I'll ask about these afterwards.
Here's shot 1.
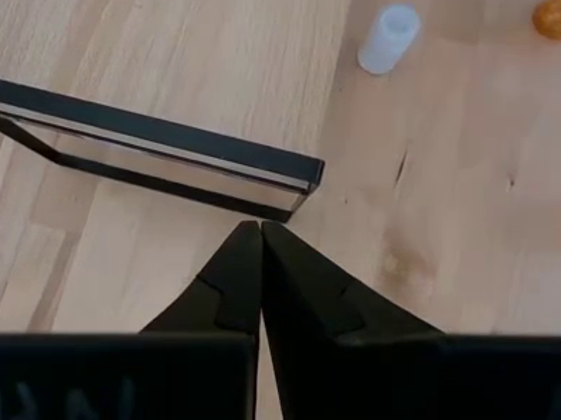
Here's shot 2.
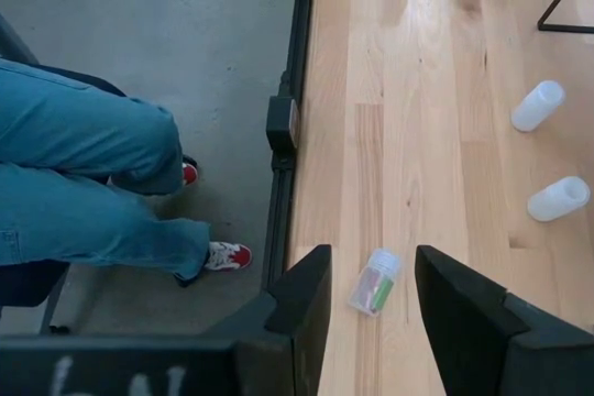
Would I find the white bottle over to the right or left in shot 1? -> Right.
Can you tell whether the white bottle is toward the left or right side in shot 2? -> Right.
